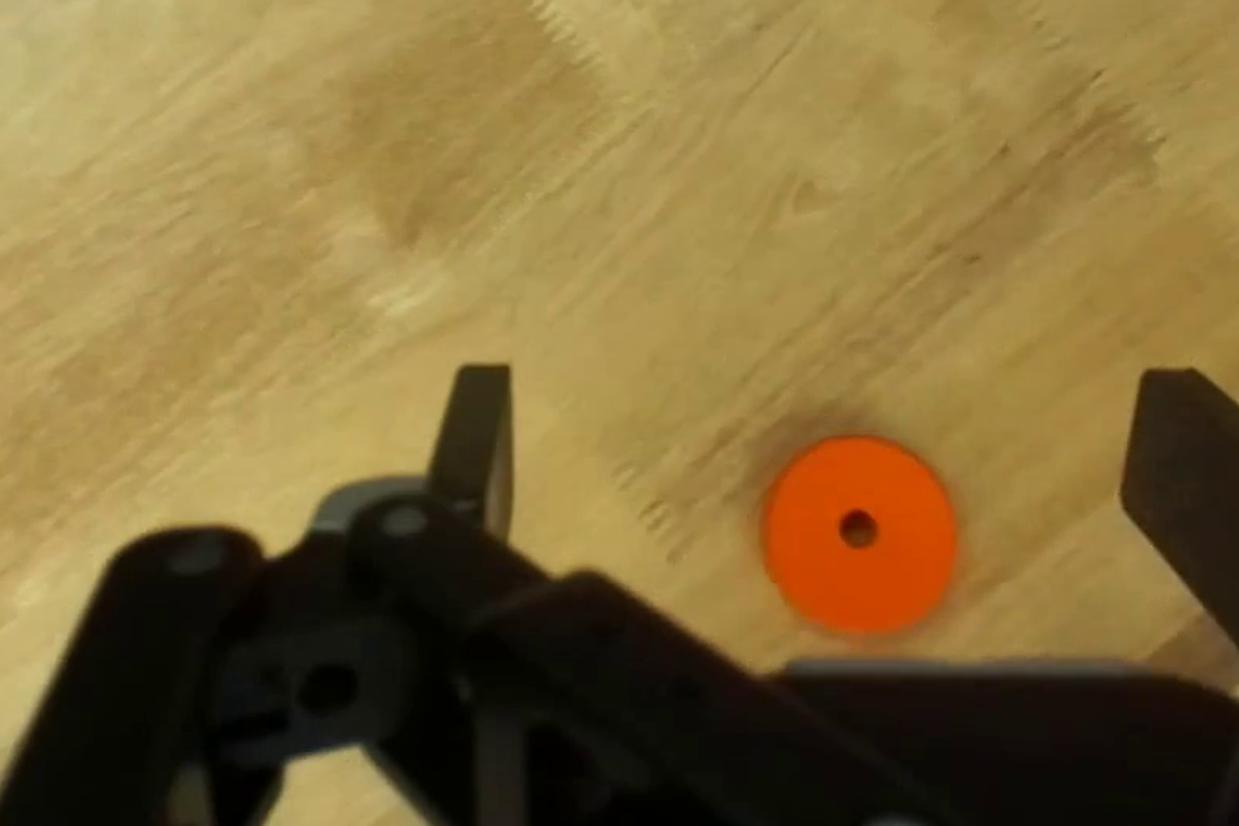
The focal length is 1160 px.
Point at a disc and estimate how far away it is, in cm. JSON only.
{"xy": [850, 580], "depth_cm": 22.2}
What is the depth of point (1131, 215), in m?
0.241
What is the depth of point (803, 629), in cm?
22.9
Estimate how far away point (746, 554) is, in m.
0.233
